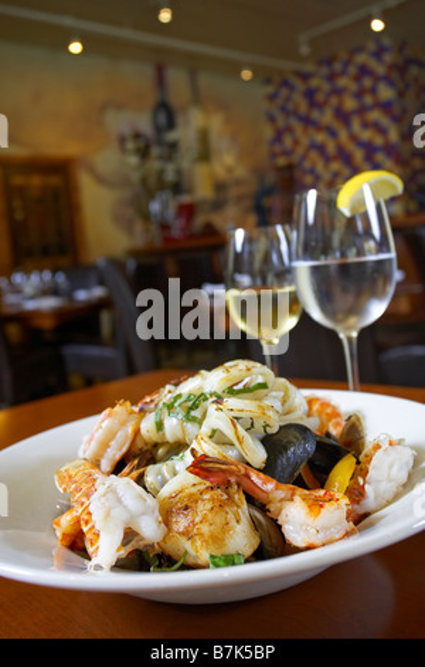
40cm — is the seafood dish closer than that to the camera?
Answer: no
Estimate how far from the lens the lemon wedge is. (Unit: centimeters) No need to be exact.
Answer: Maybe 90cm.
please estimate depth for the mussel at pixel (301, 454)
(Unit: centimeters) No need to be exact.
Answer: Roughly 64cm.
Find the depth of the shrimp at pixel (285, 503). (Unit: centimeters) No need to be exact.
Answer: Maybe 62cm.
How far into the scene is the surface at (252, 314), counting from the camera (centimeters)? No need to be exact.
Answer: 100cm.
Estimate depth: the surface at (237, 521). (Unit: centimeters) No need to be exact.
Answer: Its depth is about 60cm.
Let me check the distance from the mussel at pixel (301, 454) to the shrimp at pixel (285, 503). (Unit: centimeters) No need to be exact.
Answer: Looks like 4cm.
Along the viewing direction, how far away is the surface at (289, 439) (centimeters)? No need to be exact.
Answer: About 64cm from the camera.
